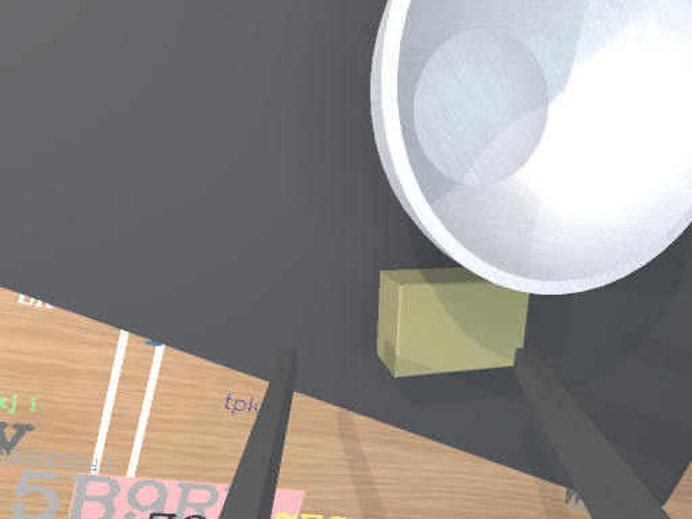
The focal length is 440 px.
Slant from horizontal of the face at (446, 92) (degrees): 0
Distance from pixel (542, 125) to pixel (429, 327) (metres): 0.095
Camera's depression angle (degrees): 72
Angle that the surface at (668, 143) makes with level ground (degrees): 72
